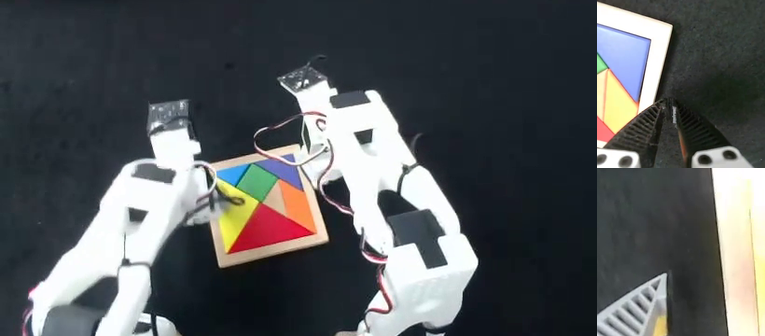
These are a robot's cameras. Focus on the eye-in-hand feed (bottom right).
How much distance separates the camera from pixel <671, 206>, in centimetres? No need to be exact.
13 centimetres
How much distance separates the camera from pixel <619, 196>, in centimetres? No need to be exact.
12 centimetres
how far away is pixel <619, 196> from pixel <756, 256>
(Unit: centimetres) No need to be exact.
5 centimetres
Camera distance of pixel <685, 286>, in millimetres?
136 millimetres
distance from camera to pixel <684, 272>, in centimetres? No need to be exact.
13 centimetres
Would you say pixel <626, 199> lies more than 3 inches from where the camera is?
Yes
